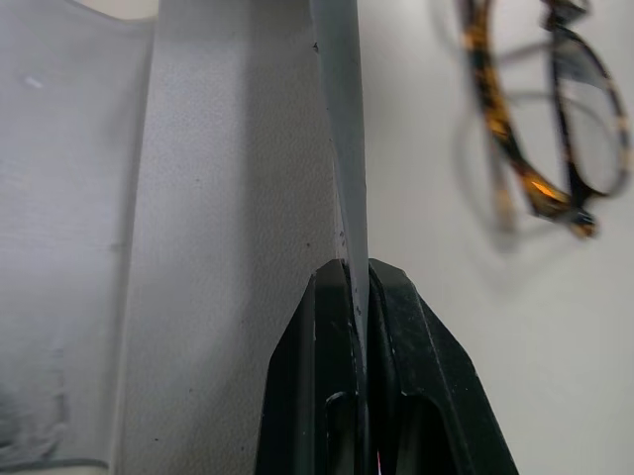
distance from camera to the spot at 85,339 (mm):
97
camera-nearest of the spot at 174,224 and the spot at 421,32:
spot at 174,224
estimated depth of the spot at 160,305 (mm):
96
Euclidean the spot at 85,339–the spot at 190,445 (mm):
39
